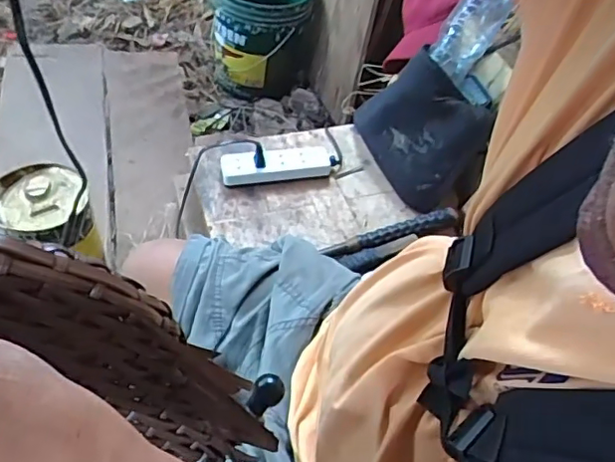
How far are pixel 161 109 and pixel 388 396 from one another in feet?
4.368

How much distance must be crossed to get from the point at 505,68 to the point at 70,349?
2.591 feet

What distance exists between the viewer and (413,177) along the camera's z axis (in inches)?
33.93

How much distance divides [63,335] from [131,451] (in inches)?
3.09

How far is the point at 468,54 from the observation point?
0.893 metres

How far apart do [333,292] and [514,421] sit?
33.2cm

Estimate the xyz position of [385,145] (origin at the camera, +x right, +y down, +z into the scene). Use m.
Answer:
(0.123, -0.134, 0.888)

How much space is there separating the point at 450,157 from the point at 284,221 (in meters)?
0.261

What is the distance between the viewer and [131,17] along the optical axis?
80.84 inches

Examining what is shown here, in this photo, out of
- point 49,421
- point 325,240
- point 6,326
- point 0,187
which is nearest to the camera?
point 49,421

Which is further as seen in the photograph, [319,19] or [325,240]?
[319,19]

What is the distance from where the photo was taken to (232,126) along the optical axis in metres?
1.703

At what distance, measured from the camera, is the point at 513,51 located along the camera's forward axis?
0.873 metres

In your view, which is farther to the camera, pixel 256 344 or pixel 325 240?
pixel 325 240

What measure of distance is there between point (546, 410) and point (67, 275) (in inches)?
8.98

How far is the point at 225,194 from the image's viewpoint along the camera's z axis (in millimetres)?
858

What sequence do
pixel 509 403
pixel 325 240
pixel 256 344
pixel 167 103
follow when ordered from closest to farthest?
pixel 509 403
pixel 256 344
pixel 325 240
pixel 167 103

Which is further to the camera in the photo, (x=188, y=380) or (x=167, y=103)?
(x=167, y=103)

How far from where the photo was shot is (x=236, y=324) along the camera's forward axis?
0.590 metres

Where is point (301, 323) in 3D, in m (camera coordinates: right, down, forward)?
(-0.006, 0.092, 0.559)

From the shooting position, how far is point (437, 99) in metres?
0.821

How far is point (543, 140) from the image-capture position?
0.970ft

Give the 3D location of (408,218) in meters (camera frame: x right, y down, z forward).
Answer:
(0.153, -0.019, 0.850)
